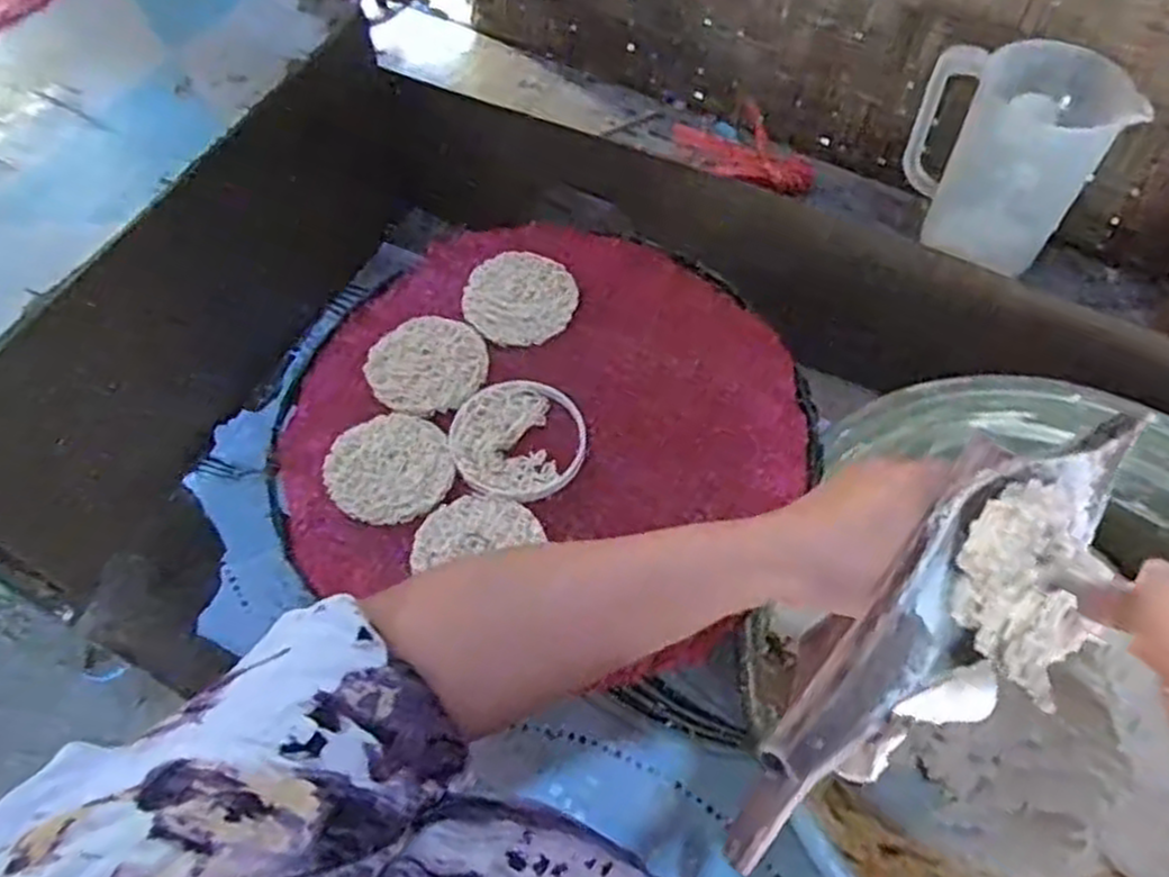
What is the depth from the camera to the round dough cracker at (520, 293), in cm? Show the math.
Opposite edges: (461, 299), (579, 298)
Physical size across the view ≈ 8.6 cm
Size in pixels = sqrt((579 - 461)^2 + (299 - 298)^2) = 118 px
Focal length ≈ 860 px
Depth = focal length * physical size / size in pixels = 860 * 8.6 / 118 = 62.7 cm
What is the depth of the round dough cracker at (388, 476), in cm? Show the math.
Opposite edges: (323, 468), (455, 468)
Physical size across the view ≈ 8.5 cm
Size in pixels = 455 - 323 = 132 px
Depth = focal length * physical size / size in pixels = 860 * 8.5 / 132 = 55.4 cm
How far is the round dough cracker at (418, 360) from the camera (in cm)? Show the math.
Opposite edges: (362, 367), (489, 367)
Physical size across the view ≈ 8.8 cm
Size in pixels = 489 - 362 = 127 px
Depth = focal length * physical size / size in pixels = 860 * 8.8 / 127 = 59.6 cm
